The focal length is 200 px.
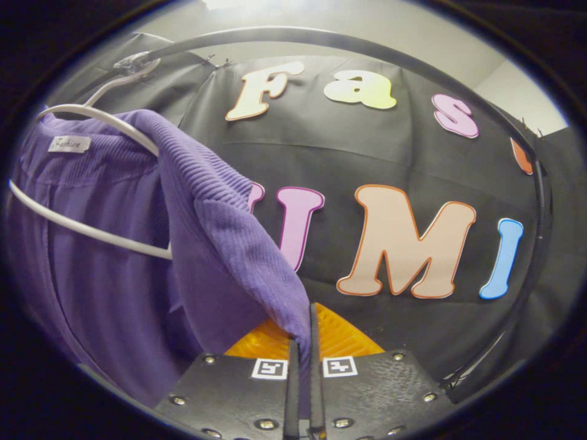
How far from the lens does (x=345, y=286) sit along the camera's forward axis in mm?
418

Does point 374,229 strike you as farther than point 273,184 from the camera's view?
No

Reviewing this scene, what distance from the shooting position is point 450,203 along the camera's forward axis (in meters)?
0.387

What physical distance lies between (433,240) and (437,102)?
595mm

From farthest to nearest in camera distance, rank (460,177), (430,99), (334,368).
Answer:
(430,99) → (460,177) → (334,368)

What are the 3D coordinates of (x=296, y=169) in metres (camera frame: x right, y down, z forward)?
(0.008, -0.146, 0.480)

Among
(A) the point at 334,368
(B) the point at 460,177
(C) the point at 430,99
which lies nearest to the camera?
(A) the point at 334,368

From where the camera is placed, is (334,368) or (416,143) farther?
(416,143)

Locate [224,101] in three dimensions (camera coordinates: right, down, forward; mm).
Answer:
(-278, -528, 596)

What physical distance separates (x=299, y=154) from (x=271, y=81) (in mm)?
429

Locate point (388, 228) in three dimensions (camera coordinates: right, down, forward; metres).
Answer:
(0.212, 0.020, 0.398)

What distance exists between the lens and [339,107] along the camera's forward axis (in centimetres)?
49.7

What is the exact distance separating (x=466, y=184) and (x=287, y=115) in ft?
1.930

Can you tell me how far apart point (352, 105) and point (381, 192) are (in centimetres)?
35.2

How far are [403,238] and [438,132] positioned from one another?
0.423 m

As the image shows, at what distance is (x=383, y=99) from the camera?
0.473m

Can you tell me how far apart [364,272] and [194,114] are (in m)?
0.855

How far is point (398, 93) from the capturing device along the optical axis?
0.469m

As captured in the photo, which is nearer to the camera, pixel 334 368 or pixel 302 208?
pixel 334 368

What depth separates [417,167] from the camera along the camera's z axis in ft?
1.378

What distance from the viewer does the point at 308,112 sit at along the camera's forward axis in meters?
0.510

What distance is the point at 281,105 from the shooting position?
1.753ft

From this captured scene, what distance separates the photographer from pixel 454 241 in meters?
0.379
